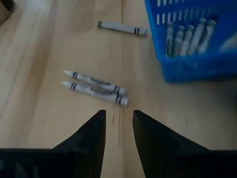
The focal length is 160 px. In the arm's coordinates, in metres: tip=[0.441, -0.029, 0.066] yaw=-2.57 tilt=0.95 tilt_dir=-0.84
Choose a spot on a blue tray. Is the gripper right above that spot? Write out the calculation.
Blue tray: pixel (204, 59)
Where the gripper would land: (129, 143)
Error right in the image: about 0.070 m
Error up in the image: about 0.048 m
Image right, in the arm's axes = (cos(yaw), sin(yaw)) = (cos(-2.57), sin(-2.57)) = (-0.841, -0.541)
Image up, in the arm's axes = (-sin(yaw), cos(yaw)) = (0.541, -0.841)
Move = error right * image right + error up * image up = 0.070 * (-0.841, -0.541) + 0.048 * (0.541, -0.841) = (-0.033, -0.078) m
Goal = tip + move = (0.441, -0.029) + (-0.033, -0.078) = (0.408, -0.107) m
Length of the move = sqrt((-0.033)^2 + (-0.078)^2) = 0.085 m
Lined up (within 0.02 m)? 0.085 >= 0.02, so no
